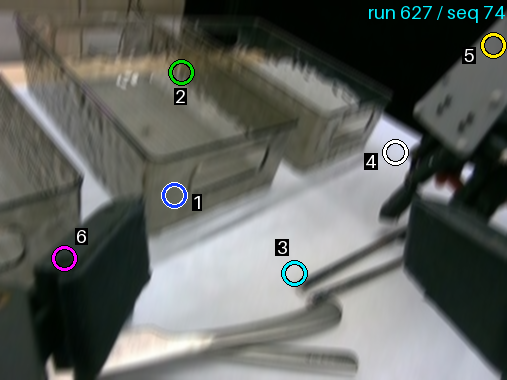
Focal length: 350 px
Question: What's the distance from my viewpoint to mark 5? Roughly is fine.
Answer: 9 inches.

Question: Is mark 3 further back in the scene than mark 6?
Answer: Yes.

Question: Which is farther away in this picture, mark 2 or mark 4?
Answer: Mark 4.

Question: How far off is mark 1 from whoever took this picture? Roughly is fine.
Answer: 10 inches.

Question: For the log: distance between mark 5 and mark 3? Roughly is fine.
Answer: 8 inches.

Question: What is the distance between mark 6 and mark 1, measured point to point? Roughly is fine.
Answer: 7 inches.

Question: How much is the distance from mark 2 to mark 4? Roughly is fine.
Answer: 12 inches.

